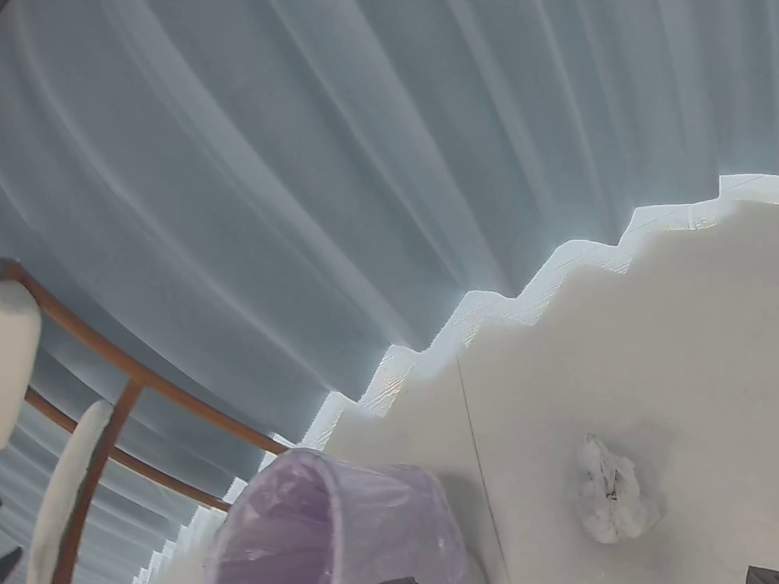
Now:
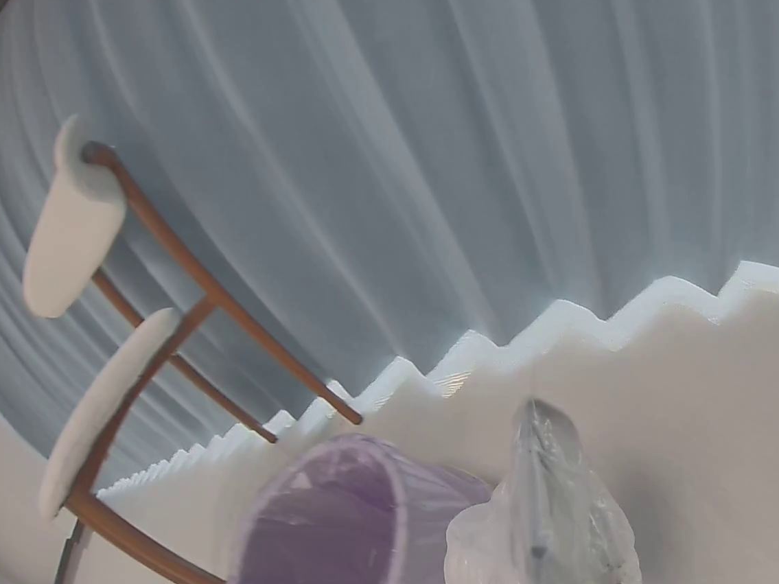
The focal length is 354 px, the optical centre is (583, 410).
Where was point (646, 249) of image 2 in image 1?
[538, 220]
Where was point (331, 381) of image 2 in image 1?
[272, 433]
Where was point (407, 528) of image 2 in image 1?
[342, 517]
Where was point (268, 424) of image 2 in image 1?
[225, 496]
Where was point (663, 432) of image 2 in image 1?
[593, 383]
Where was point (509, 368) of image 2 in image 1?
[435, 370]
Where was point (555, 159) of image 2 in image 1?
[423, 154]
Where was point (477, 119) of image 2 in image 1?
[344, 138]
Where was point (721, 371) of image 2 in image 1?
[636, 313]
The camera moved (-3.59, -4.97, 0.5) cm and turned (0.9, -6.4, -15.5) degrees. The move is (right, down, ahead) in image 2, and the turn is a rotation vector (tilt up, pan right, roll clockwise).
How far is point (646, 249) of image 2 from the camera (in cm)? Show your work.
Match in image 1: (538, 220)
Lens distortion: too large to triangulate
Estimated depth ~ 60.1 cm
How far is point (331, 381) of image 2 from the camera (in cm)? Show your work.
Match in image 1: (272, 433)
Lens distortion: too large to triangulate
Estimated depth ~ 66.7 cm
